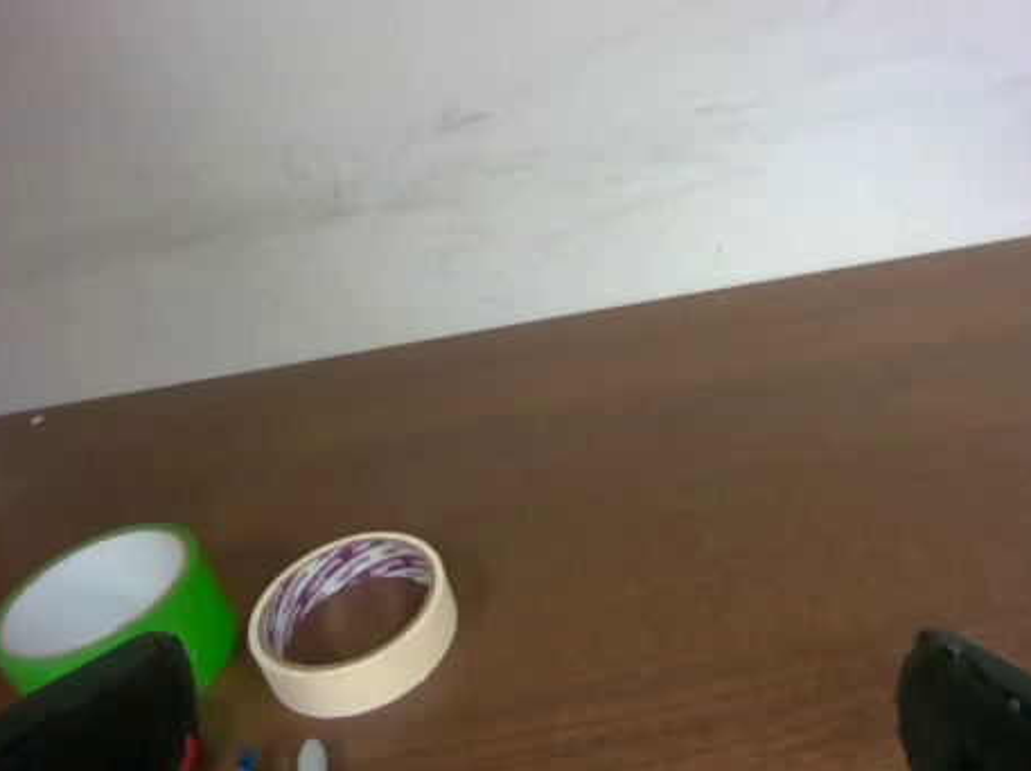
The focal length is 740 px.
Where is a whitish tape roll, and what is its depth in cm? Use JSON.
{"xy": [341, 688], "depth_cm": 29.8}
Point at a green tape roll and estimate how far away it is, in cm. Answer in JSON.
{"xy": [127, 587], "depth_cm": 36.0}
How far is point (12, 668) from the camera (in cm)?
29.5
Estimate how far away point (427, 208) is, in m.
0.58
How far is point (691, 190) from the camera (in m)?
0.58
